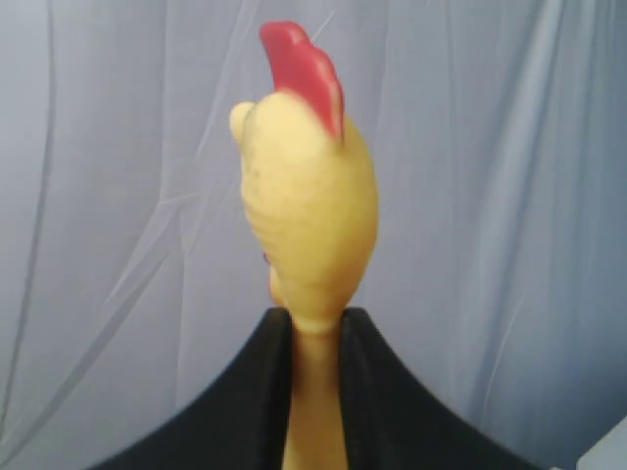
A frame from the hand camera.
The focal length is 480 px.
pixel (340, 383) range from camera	10.8 cm
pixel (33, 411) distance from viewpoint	36.7 cm
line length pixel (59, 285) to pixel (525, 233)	72.6 cm
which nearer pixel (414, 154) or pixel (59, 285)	pixel (59, 285)
